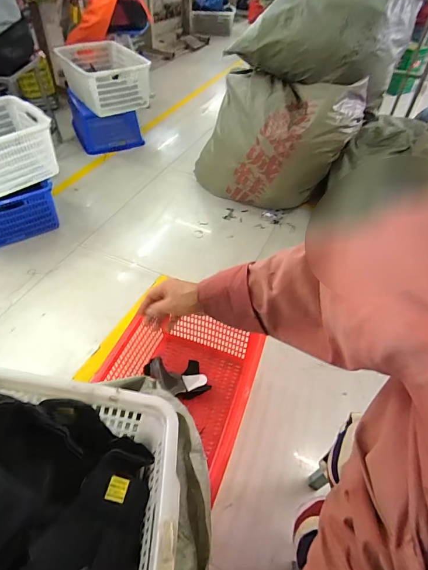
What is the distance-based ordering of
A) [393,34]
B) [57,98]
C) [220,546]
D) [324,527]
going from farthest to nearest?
[57,98] → [393,34] → [220,546] → [324,527]

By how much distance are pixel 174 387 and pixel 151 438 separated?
47.7cm

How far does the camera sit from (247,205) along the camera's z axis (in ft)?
5.758

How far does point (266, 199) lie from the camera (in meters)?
1.665

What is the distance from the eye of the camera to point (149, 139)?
2174 millimetres

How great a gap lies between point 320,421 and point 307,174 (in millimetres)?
1068

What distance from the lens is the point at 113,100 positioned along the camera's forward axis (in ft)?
6.106

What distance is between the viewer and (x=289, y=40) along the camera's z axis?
4.361ft

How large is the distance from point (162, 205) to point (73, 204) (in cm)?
45.7

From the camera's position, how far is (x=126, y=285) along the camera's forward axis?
54.72 inches

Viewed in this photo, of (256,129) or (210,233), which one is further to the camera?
(210,233)

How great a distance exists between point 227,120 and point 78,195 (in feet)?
2.835

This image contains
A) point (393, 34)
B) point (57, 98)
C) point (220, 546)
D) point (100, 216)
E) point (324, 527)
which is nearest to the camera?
point (324, 527)

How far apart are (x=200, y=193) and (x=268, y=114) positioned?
0.547m

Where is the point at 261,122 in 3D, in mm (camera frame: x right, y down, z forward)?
(202, -690, 1403)

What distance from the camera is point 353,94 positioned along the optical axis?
1.338m

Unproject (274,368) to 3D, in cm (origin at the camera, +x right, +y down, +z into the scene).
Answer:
(20.6, 28.5, 113.6)

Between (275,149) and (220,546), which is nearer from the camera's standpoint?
(220,546)

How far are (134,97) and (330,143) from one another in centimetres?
119.6

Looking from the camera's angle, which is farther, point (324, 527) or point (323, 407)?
point (323, 407)

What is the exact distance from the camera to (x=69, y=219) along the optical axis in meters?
1.635

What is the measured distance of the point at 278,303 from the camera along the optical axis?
1.538 ft

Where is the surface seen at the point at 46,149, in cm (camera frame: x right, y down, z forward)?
(-71.0, -57.5, 141.6)
